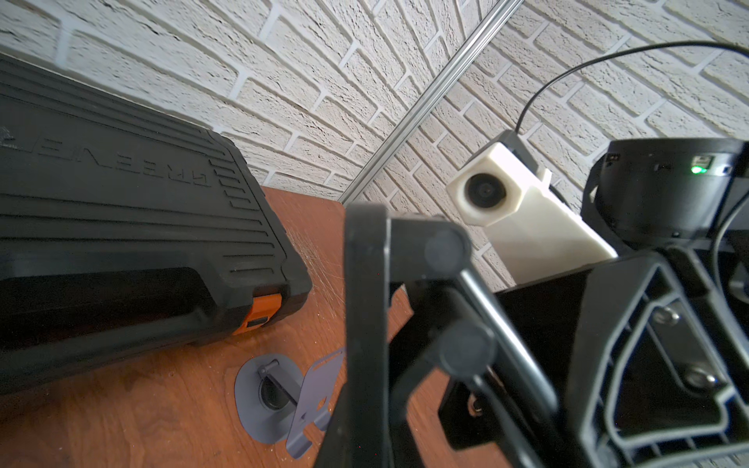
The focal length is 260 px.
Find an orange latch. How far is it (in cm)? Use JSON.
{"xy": [266, 304], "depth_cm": 27.0}
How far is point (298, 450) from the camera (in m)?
0.236
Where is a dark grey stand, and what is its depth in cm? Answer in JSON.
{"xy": [282, 402], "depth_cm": 27.6}
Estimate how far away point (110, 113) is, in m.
0.267
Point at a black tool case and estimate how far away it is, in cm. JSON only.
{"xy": [144, 241], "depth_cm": 20.8}
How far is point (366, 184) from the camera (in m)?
0.768
